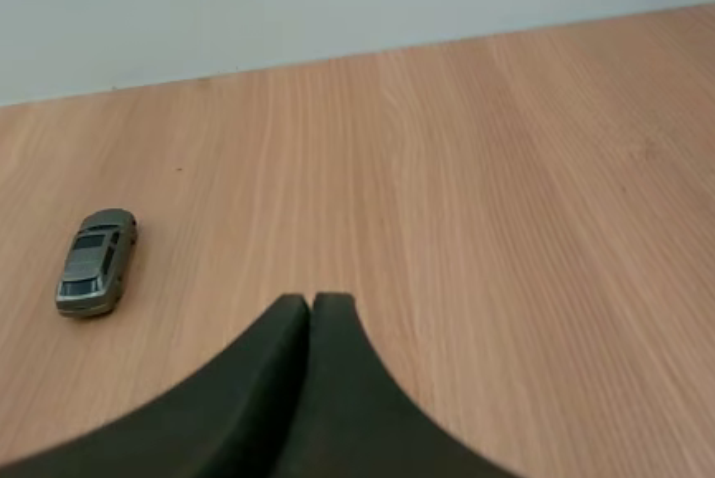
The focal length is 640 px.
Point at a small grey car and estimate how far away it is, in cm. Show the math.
Position in the image: (89, 288)
Opposite edges: (68, 256), (126, 271)
Size in the image = √((126 - 68)² + (271 - 256)²) = 60 px
True size ≈ 2.7 cm
Depth = focal length × true size / size in the image = 640 × 2.7 / 60 = 28.8 cm
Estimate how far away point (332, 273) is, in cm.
30.3
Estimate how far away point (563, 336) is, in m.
0.26
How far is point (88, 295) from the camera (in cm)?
28.8
